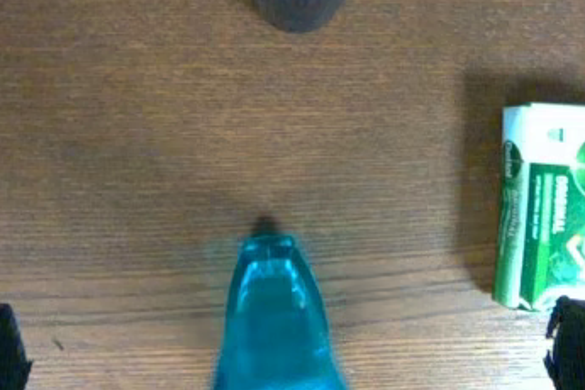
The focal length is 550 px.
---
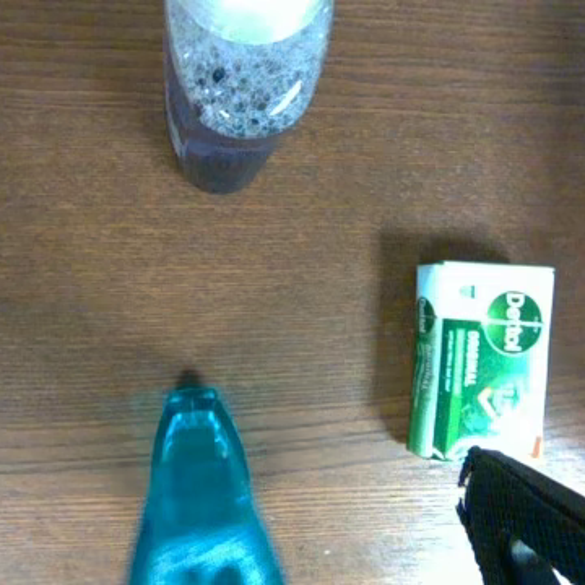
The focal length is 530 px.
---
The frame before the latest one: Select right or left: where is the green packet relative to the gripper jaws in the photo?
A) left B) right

B

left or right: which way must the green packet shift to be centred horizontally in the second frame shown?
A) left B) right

A

